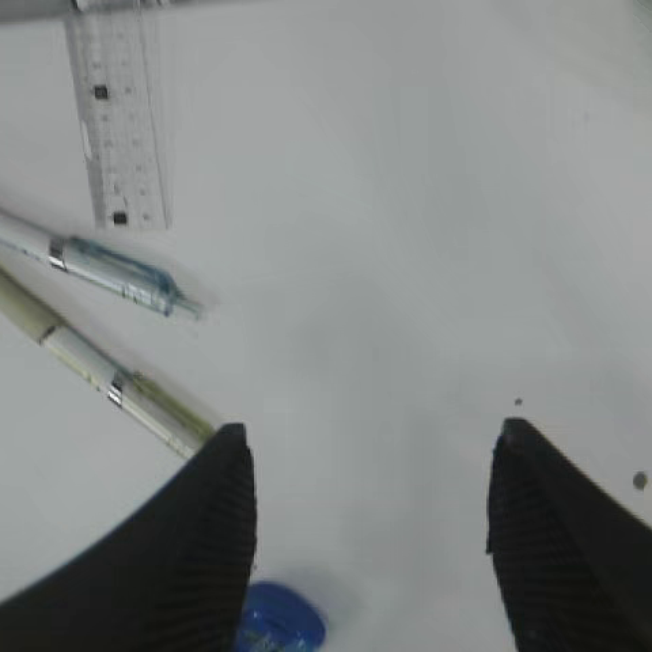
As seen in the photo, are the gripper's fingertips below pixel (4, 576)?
No.

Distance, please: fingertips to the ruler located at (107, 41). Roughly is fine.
The fingertips are 0.21m from the ruler.

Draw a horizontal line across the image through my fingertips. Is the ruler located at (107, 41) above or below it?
In the image, the ruler located at (107, 41) is above the fingertips.

